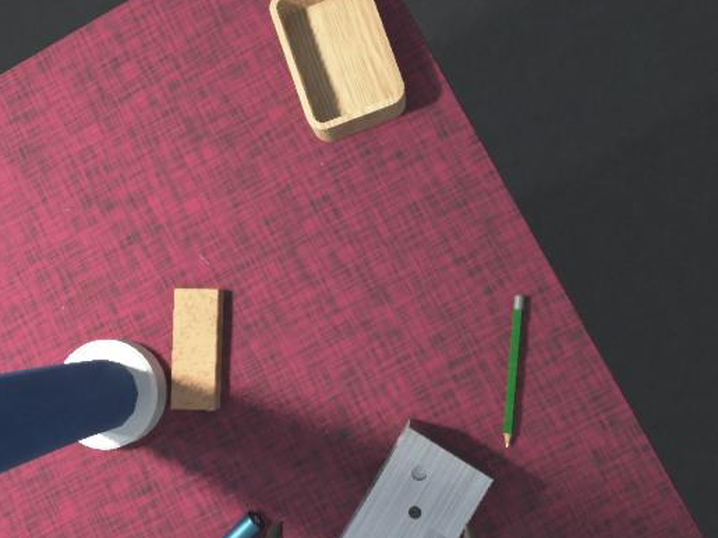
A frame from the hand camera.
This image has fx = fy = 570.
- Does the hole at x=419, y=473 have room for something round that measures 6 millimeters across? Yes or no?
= Yes.
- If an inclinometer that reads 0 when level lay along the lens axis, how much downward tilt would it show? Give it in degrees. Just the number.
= 81
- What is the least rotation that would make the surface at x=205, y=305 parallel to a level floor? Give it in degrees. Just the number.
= 0
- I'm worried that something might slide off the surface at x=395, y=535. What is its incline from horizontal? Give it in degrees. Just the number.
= 0
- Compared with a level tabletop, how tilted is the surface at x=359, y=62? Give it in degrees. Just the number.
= 0
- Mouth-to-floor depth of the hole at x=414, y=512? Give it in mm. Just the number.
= 16
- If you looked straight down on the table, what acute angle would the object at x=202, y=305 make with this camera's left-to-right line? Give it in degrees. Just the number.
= 89
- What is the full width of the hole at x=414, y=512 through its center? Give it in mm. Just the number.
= 10
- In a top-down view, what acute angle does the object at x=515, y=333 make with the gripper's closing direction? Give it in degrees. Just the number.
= 85
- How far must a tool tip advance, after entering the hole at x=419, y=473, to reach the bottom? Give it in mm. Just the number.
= 6
